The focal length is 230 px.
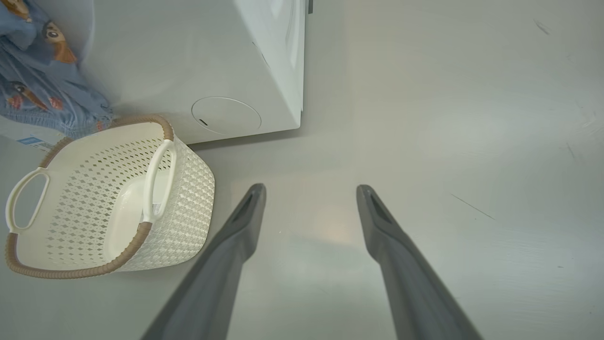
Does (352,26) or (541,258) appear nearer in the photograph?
(541,258)

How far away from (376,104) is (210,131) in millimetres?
299

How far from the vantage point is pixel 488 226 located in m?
0.29

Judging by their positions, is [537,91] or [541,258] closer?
[541,258]

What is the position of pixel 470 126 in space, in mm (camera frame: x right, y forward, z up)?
(265, 353, 63)

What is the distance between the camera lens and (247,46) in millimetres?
251

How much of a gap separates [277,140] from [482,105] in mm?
345

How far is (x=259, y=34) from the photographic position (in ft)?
0.84

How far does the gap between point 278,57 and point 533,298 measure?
43.3 cm

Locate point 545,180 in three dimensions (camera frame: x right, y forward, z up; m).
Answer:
(0.331, 0.296, -0.019)

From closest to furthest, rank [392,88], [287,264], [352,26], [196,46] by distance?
[196,46], [287,264], [392,88], [352,26]

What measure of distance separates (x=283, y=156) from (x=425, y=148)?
0.765ft

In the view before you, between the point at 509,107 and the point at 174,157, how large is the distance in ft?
1.65

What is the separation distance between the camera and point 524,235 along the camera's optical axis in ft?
0.92

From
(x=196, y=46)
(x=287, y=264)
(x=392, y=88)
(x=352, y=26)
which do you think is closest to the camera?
(x=196, y=46)

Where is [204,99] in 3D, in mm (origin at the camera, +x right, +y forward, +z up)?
(-136, 327, 95)

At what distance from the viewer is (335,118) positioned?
1.380 feet

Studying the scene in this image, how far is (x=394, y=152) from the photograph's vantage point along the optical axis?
0.37m

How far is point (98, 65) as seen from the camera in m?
0.27

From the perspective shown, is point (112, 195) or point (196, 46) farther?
point (112, 195)

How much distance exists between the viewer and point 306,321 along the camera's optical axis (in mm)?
304

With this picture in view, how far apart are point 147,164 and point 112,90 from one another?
171mm

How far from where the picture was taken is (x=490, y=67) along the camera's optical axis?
0.38 m
